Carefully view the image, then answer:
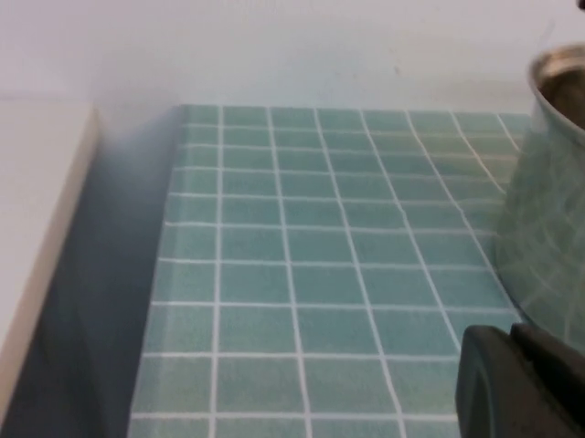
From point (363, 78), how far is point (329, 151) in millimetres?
103

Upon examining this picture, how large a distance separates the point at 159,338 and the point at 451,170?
0.310 m

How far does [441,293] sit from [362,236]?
0.073 meters

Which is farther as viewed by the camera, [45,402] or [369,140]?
[45,402]

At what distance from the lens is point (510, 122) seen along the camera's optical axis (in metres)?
0.586

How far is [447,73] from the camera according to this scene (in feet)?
1.860

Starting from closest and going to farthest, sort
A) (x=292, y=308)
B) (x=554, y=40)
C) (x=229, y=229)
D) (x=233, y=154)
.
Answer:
(x=292, y=308) → (x=229, y=229) → (x=233, y=154) → (x=554, y=40)

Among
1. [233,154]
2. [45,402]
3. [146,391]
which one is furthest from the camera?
[45,402]

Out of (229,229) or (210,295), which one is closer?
(210,295)

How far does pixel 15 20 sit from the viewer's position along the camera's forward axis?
491 millimetres

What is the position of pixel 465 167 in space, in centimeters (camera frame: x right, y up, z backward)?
(16.1, 5.4, -50.5)

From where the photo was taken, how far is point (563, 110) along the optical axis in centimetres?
40.0

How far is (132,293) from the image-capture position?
0.688m

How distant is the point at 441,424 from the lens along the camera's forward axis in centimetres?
28.1

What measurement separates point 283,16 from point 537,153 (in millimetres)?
288

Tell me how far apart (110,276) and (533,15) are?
53.9 cm

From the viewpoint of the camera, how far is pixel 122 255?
65.0 cm

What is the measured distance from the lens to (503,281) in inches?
14.65

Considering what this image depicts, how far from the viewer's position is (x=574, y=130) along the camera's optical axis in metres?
0.280

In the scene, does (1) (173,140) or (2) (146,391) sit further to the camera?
(1) (173,140)

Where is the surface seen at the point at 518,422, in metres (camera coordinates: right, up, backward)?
(0.031, -0.027, -0.076)

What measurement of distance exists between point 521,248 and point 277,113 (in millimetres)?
293

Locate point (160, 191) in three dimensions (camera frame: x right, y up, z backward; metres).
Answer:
(-0.141, 0.039, -0.606)
